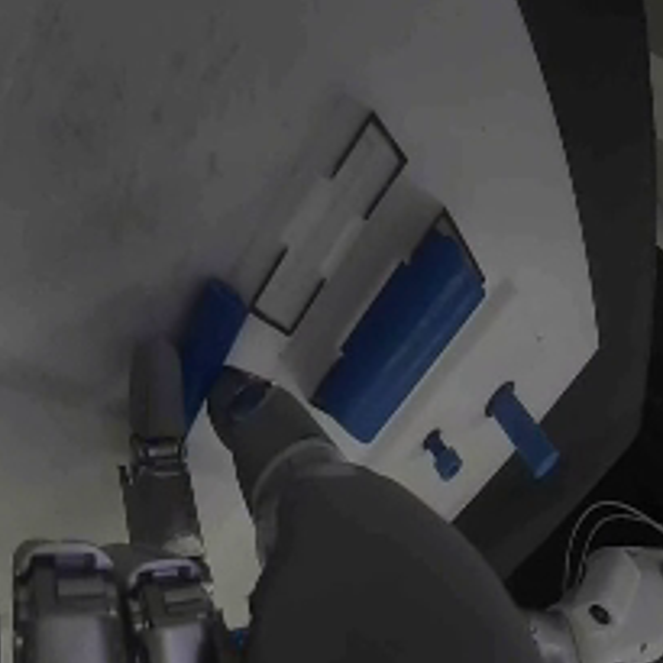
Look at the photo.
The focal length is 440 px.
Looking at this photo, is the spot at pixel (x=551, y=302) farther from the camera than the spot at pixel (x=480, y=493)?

no

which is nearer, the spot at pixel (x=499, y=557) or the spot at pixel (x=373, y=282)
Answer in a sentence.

Of the spot at pixel (x=499, y=557) and the spot at pixel (x=373, y=282), the shallower in depth is the spot at pixel (x=373, y=282).

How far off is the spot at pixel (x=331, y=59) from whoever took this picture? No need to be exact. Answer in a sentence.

The spot at pixel (x=331, y=59) sits 12 cm from the camera.

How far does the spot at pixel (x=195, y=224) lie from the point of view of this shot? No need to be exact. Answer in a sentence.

The distance between the lens and the spot at pixel (x=195, y=224) is 12 cm.

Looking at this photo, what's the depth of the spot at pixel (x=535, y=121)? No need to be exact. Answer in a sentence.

The scene depth at the spot at pixel (x=535, y=121) is 17 cm.

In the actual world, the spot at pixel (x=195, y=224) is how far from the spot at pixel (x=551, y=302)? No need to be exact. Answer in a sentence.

The spot at pixel (x=195, y=224) and the spot at pixel (x=551, y=302) sit about 20 cm from each other.

